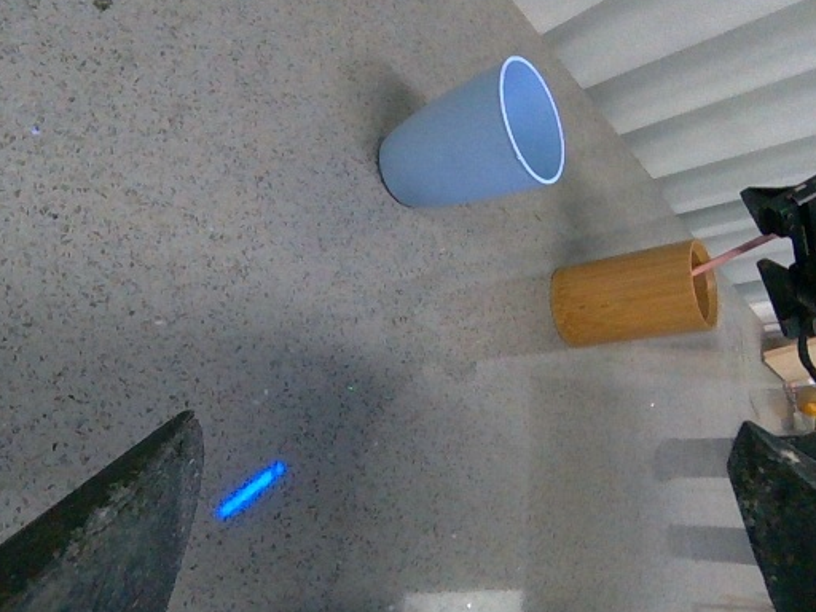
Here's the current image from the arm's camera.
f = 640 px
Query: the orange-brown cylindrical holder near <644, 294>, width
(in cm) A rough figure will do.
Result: 7 centimetres
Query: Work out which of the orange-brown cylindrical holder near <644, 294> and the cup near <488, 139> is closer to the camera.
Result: the cup
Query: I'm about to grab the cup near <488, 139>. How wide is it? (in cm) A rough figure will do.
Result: 7 centimetres
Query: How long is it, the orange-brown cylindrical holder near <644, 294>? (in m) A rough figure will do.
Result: 0.14 metres
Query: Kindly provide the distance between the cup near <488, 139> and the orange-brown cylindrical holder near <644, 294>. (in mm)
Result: 247 millimetres
